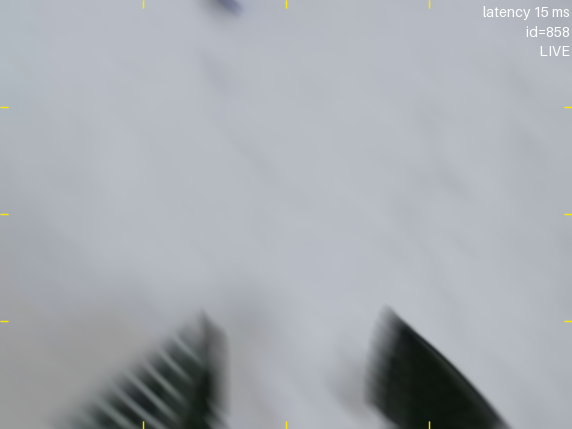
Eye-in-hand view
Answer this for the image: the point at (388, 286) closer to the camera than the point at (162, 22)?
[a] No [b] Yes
b
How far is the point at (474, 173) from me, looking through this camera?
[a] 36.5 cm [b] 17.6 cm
b
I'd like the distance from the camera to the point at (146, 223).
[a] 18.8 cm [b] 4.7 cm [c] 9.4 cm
a
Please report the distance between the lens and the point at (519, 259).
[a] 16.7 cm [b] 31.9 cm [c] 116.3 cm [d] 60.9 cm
a
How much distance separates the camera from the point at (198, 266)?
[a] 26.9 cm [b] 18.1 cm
b
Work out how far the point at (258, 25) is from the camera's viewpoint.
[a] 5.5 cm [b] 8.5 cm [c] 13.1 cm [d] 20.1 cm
d
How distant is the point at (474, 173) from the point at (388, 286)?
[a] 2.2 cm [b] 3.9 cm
b
